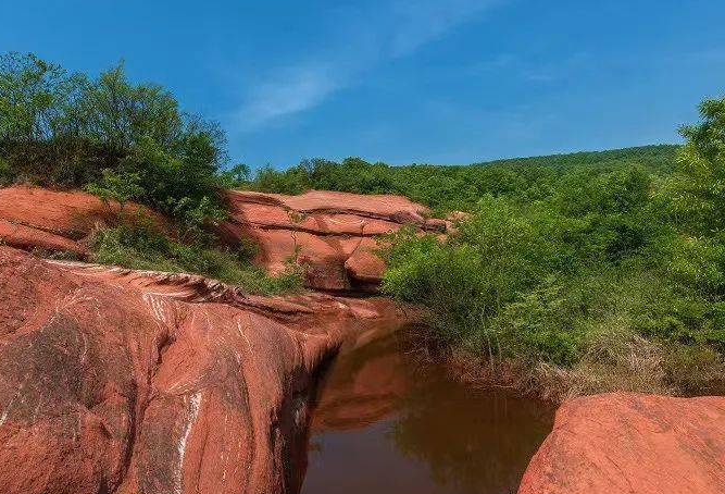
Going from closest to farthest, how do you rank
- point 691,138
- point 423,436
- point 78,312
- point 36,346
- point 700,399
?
1. point 36,346
2. point 78,312
3. point 700,399
4. point 423,436
5. point 691,138

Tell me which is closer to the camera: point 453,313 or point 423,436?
point 423,436

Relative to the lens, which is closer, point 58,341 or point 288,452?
point 58,341

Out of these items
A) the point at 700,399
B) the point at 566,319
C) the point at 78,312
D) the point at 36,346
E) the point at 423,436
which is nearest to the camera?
the point at 36,346

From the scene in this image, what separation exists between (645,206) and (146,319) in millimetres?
15751

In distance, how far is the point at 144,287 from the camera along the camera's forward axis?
6.57 metres

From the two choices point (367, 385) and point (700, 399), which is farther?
point (367, 385)

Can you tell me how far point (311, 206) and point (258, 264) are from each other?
6.71 meters

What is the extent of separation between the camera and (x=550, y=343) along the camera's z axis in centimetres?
950

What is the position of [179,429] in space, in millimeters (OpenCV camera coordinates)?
(-1515, 1499, 3843)

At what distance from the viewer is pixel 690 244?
1121 cm

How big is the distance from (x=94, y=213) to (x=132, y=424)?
11.4 metres

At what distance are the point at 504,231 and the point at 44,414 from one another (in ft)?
33.9

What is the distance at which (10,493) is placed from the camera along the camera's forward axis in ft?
8.11

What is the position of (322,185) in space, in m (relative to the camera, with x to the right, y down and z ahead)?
(-3.32, -4.85, 37.45)

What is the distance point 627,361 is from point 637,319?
1.49 metres

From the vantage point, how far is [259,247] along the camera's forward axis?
20472mm

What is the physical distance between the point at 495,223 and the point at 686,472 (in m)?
8.17

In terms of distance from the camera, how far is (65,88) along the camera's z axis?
14.1 meters

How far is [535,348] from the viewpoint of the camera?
9.75 metres

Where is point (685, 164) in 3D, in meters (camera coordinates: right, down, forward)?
(7.72, -1.99, 12.18)

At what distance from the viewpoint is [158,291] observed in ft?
22.2

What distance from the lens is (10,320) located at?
3.40m
